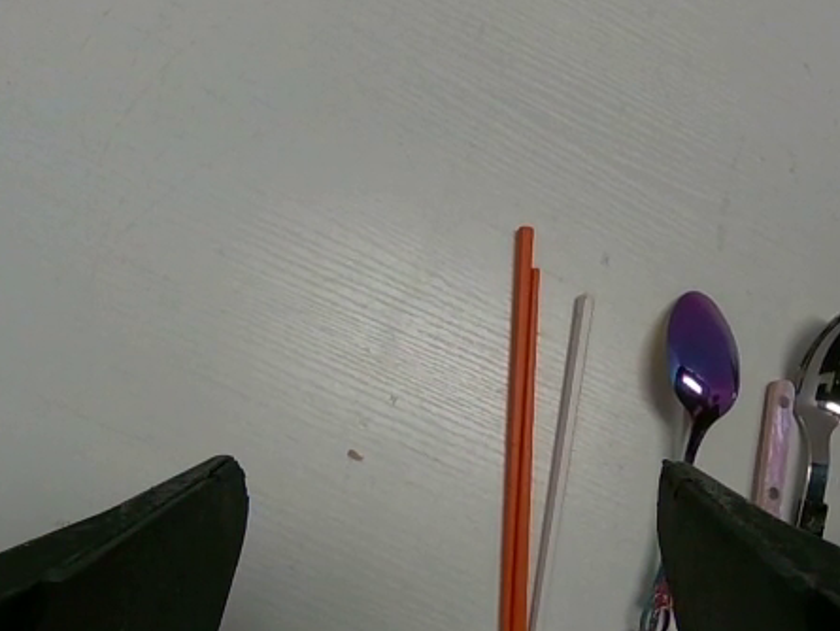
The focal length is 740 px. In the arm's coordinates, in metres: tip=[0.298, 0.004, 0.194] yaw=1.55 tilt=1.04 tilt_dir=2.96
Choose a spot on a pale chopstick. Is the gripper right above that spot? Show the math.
Pale chopstick: at (584, 310)
Where the gripper would land: (356, 486)
Error right in the picture ~ 0.104 m
Error up in the picture ~ 0.083 m
Picture right, in the arm's axes = (cos(yaw), sin(yaw)) = (cos(1.55), sin(1.55)) = (0.021, 1.000)
Picture up, in the arm's axes = (-sin(yaw), cos(yaw)) = (-1.000, 0.021)
Move = error right * picture right + error up * picture up = 0.104 * (0.021, 1.000) + 0.083 * (-1.000, 0.021) = (-0.081, 0.106) m
Target = tip + move = (0.298, 0.004) + (-0.081, 0.106) = (0.217, 0.110) m
Distance to move = sqrt((-0.081)**2 + 0.106**2) = 0.133 m
Lined up (within 0.02 m)? 0.133 >= 0.02, so no
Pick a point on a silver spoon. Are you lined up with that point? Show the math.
Silver spoon: at (839, 365)
Where the gripper would land: (356, 486)
Error right in the picture ~ 0.228 m
Error up in the picture ~ 0.059 m
Picture right, in the arm's axes = (cos(yaw), sin(yaw)) = (cos(1.55), sin(1.55)) = (0.021, 1.000)
Picture up, in the arm's axes = (-sin(yaw), cos(yaw)) = (-1.000, 0.021)
Move = error right * picture right + error up * picture up = 0.228 * (0.021, 1.000) + 0.059 * (-1.000, 0.021) = (-0.054, 0.229) m
Target = tip + move = (0.298, 0.004) + (-0.054, 0.229) = (0.244, 0.233) m
Distance to move = sqrt((-0.054)**2 + 0.229**2) = 0.235 m
Lined up (within 0.02 m)? 0.235 >= 0.02, so no
